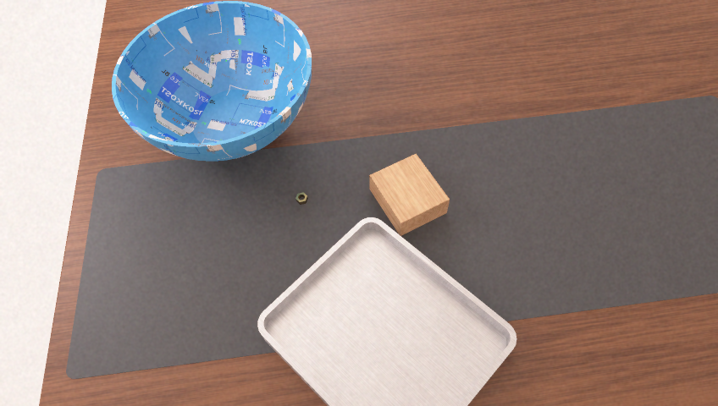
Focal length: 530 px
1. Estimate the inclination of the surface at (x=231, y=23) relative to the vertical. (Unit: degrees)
approximately 20°
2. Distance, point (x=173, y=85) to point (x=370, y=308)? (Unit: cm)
approximately 30 cm
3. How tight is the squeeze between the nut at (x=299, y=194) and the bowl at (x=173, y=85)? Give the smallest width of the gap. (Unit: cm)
approximately 5 cm
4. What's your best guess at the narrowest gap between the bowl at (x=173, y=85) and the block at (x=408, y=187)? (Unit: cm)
approximately 8 cm
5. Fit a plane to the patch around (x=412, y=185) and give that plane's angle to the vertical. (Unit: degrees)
approximately 90°
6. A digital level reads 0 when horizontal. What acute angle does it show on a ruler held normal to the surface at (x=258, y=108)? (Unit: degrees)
approximately 90°
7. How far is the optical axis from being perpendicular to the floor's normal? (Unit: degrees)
approximately 59°
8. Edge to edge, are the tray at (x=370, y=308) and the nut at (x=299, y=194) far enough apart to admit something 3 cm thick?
yes
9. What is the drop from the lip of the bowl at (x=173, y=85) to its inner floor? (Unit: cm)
approximately 7 cm
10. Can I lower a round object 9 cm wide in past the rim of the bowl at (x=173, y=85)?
yes
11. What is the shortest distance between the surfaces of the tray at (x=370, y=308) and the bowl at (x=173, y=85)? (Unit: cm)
approximately 10 cm
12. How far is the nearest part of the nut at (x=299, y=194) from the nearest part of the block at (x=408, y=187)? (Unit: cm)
approximately 6 cm
